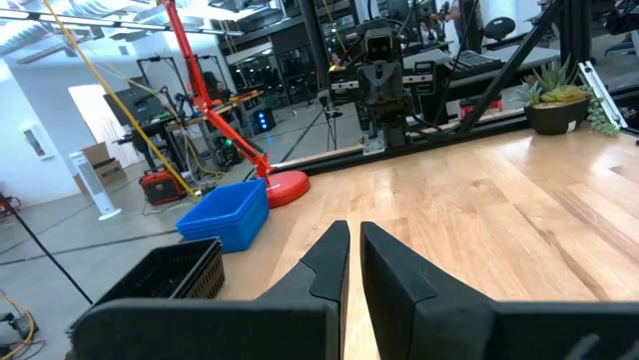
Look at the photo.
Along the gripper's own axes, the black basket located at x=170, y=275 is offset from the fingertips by 23 cm to the left, 23 cm down and 29 cm forward.
